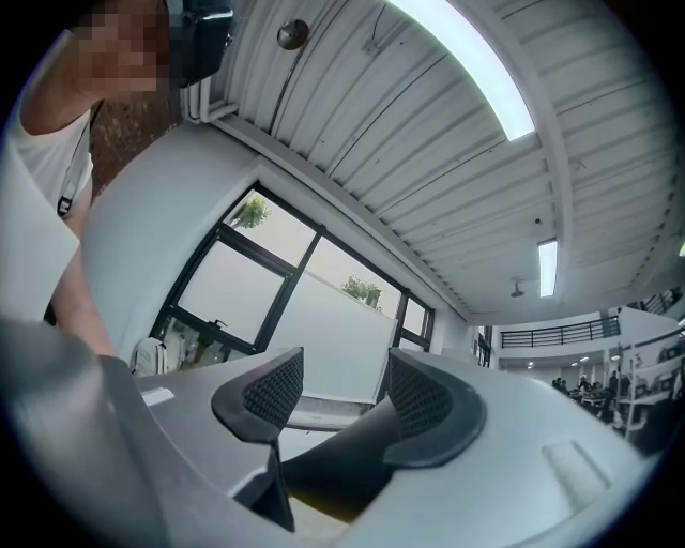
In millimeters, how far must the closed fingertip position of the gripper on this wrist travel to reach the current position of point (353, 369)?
2045

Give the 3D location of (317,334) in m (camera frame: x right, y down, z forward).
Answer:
(-0.306, 0.694, 1.649)

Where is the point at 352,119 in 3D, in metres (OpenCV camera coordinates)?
(0.054, -1.210, 1.018)

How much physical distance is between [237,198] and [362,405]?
284.4 centimetres

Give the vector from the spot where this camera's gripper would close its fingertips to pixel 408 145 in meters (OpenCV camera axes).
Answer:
(0.511, -1.062, 0.960)

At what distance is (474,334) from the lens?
132.17 inches

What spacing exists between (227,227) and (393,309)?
2.342m

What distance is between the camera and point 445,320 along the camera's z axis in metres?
2.575

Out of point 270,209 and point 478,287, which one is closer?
point 270,209

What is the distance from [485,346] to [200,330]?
7378 mm

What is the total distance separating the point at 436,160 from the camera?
1.080m

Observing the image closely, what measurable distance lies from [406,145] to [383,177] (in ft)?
1.239

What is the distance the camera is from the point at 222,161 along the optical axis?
1.107 metres

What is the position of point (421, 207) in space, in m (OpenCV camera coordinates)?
(0.783, -0.654, 1.532)

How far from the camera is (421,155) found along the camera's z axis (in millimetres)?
1099

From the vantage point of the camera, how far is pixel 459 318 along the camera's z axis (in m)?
2.922

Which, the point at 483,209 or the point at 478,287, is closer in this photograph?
the point at 483,209

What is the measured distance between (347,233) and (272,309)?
3.798 feet

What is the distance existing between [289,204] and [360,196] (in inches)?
31.89

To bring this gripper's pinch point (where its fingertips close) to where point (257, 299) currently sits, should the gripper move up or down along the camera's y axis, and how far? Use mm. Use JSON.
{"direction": "down", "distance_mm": 219}

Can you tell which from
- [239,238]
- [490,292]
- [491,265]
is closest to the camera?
[239,238]

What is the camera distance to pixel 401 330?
2.275m

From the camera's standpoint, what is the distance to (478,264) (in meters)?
1.865

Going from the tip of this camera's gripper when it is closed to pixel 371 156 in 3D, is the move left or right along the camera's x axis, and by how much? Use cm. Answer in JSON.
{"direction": "right", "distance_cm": 23.9}

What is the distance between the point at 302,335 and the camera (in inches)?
61.32

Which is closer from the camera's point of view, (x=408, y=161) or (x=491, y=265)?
(x=408, y=161)

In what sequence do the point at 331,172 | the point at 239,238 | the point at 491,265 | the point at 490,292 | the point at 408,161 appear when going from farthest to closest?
the point at 490,292, the point at 491,265, the point at 331,172, the point at 239,238, the point at 408,161
